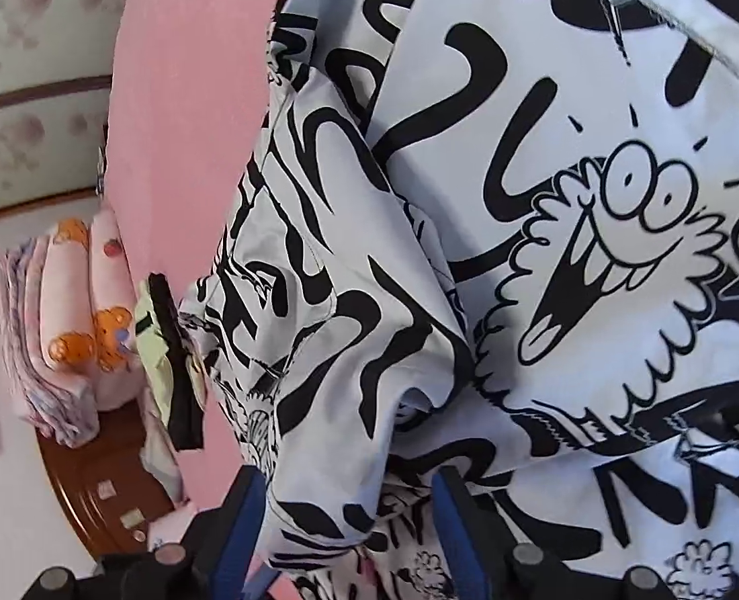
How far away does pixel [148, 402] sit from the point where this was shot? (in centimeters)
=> 121.9 cm
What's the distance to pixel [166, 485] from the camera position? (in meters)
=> 1.114 m
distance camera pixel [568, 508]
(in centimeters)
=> 15.6 cm
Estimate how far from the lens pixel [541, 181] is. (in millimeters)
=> 156 mm
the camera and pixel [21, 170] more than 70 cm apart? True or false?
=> true
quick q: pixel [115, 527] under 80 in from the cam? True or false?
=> true
